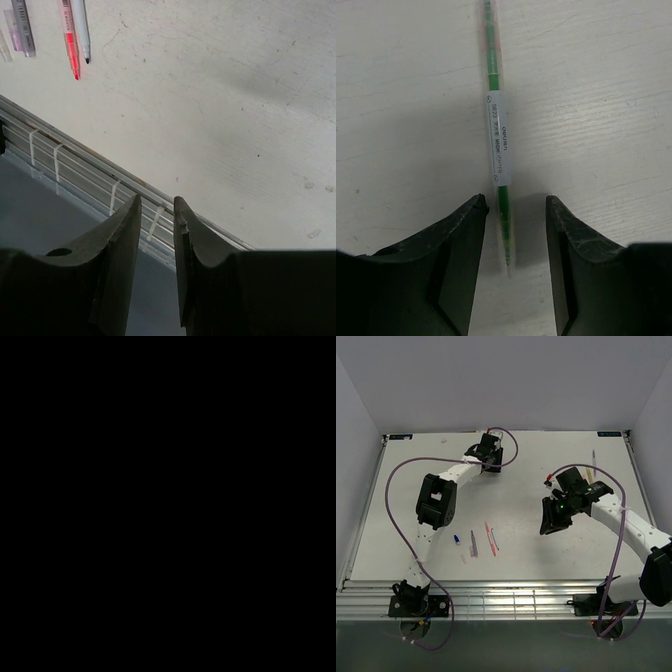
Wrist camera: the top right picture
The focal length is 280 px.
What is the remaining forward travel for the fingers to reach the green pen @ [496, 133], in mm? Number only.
23

